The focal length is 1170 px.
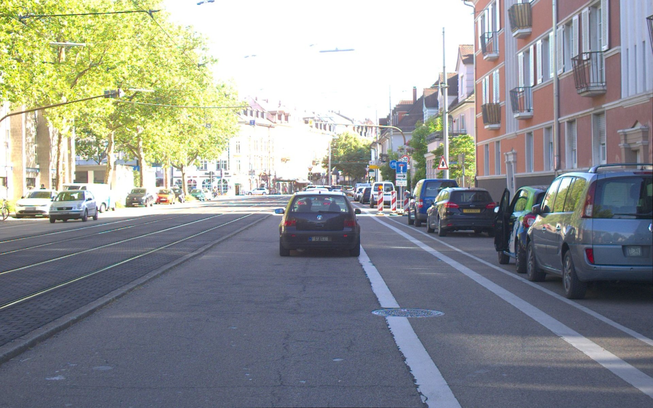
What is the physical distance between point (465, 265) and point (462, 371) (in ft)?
42.0

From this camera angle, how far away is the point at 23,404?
7.94 metres

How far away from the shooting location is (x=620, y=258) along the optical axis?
14.8m

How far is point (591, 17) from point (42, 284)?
2324 centimetres

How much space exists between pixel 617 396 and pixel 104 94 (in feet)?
204

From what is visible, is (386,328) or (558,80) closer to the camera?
(386,328)

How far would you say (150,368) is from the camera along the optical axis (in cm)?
971

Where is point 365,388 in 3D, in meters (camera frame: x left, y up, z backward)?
(-0.32, -1.42, -8.86)

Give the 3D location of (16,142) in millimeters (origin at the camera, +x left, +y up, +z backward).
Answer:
(20131, 3736, -76157)

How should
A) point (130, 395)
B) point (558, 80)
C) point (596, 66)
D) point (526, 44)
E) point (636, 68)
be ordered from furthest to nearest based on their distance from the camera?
point (526, 44), point (558, 80), point (596, 66), point (636, 68), point (130, 395)

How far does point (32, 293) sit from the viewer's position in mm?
14751

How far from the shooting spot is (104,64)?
66854 millimetres

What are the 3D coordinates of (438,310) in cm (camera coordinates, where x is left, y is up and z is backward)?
(-139, -134, -1421)

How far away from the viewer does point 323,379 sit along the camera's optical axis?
9.19 metres

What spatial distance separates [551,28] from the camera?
4176 centimetres

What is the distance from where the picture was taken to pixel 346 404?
8.17 meters

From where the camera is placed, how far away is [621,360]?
10381mm

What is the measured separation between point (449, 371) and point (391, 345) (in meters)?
1.27

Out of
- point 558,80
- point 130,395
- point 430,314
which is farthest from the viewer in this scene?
point 558,80

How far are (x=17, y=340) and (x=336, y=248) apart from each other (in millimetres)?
13232

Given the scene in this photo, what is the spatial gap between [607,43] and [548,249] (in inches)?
696

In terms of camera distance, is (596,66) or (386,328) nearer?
(386,328)

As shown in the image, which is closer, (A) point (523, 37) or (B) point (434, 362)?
(B) point (434, 362)
